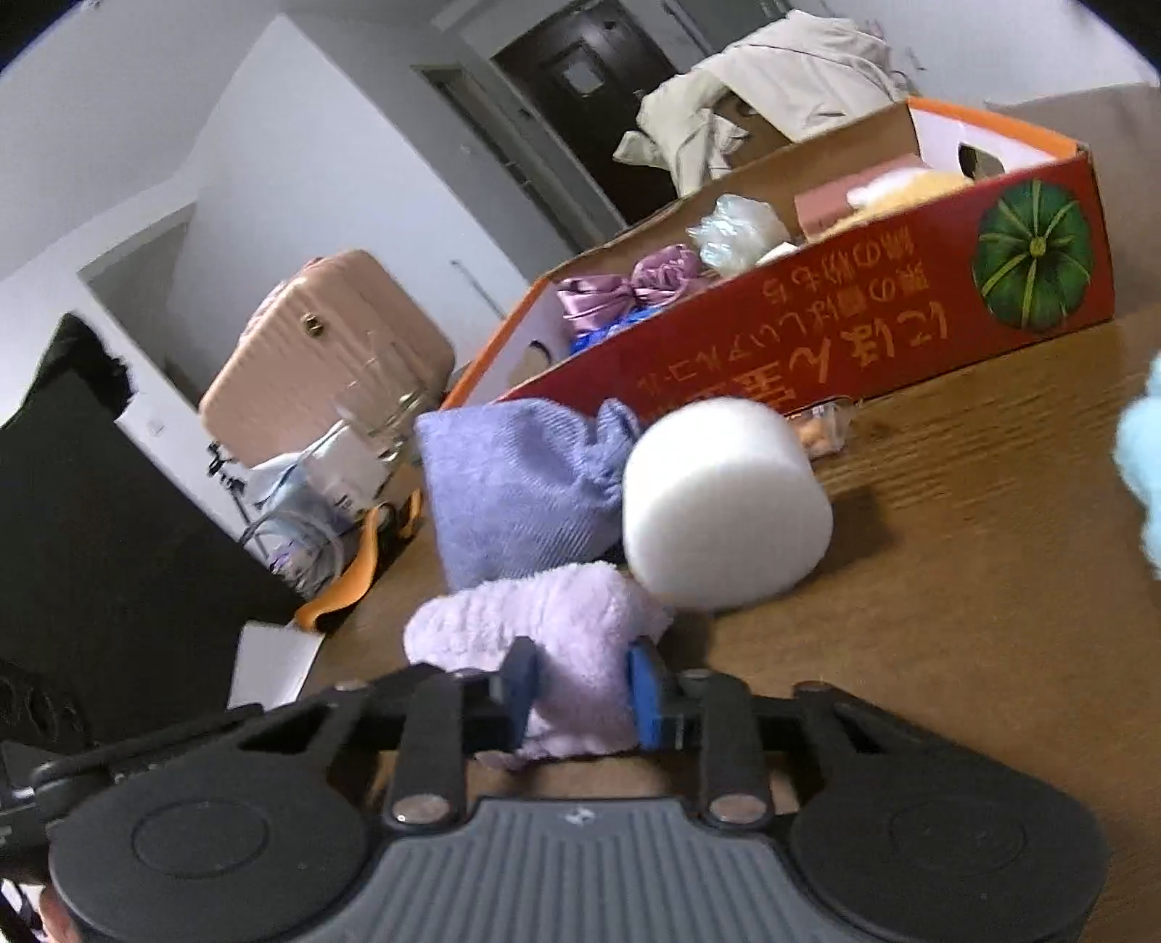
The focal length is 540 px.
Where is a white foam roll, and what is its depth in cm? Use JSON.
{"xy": [727, 508], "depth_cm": 13.9}
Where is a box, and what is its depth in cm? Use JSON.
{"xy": [921, 292], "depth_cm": 14.9}
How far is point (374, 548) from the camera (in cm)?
37.8
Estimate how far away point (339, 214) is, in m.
2.38
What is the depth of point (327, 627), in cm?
38.2
